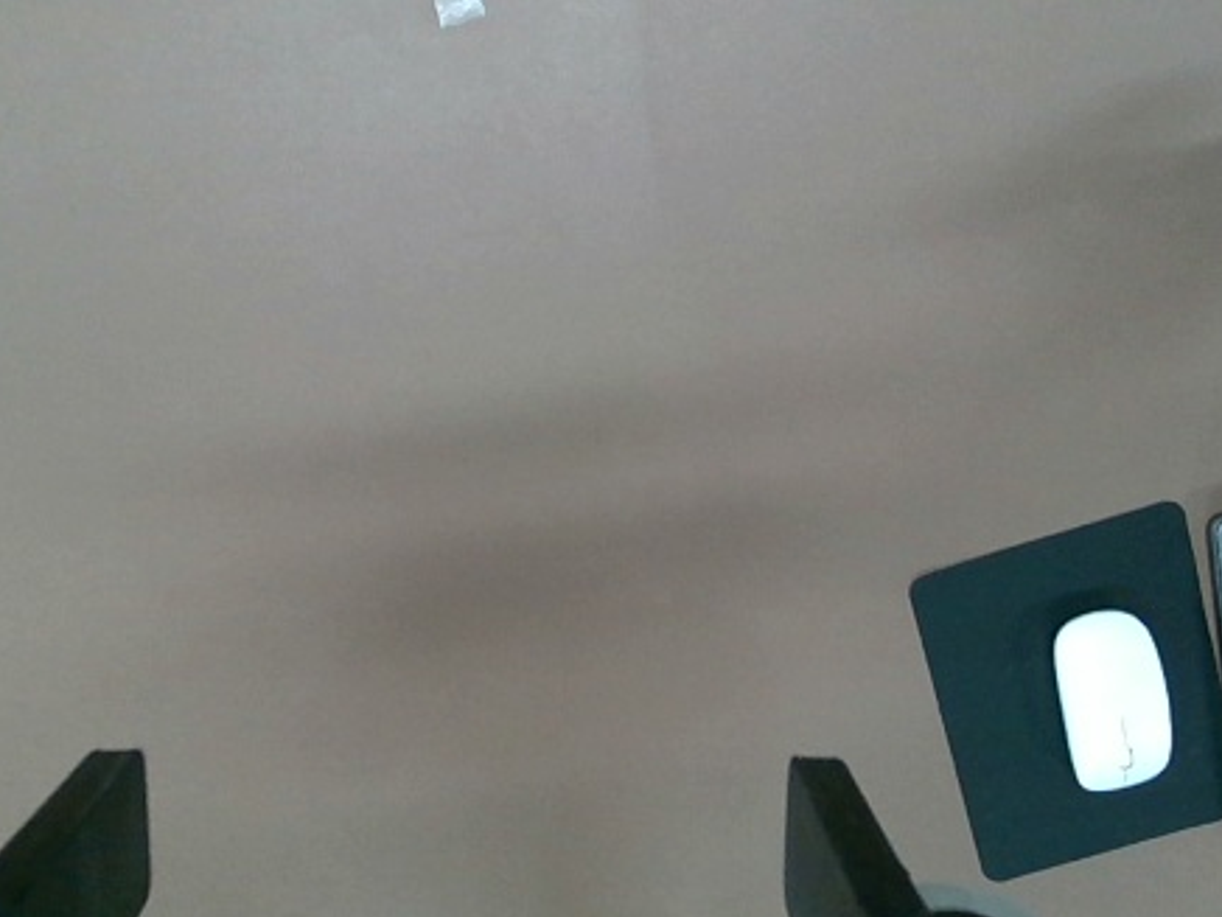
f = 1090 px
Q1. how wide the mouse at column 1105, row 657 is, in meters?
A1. Probably around 0.061m.

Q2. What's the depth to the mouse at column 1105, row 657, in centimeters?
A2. Around 61.6cm.

